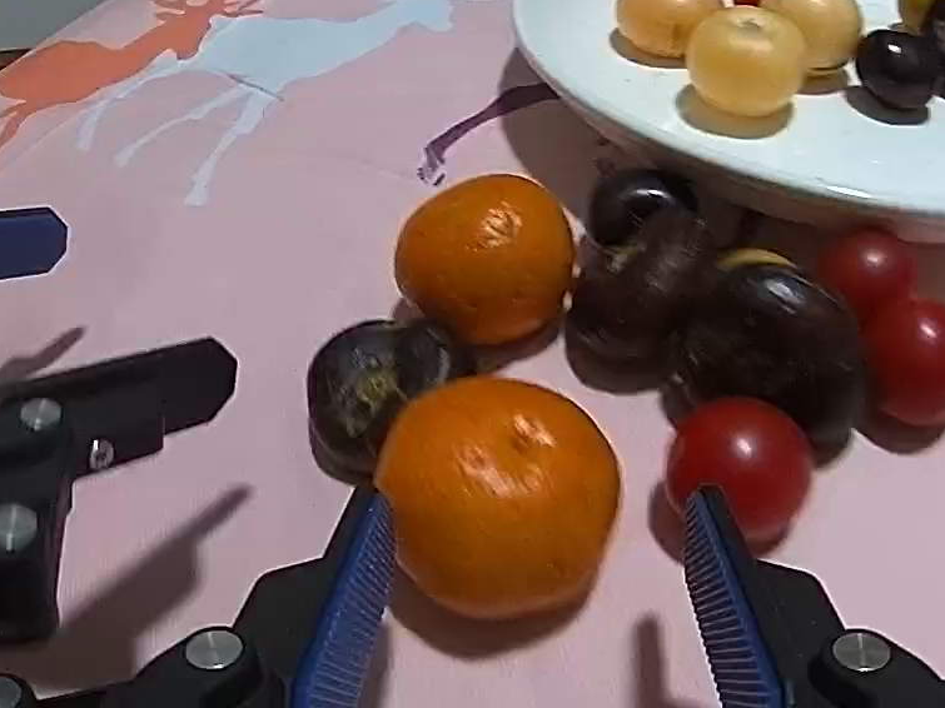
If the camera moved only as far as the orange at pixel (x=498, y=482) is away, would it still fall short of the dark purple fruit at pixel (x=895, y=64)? yes
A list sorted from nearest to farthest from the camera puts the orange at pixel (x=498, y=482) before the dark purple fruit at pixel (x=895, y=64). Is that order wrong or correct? correct
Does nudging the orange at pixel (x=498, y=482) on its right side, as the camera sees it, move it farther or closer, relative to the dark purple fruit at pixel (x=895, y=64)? farther
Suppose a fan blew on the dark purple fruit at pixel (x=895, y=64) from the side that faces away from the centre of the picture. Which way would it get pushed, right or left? left
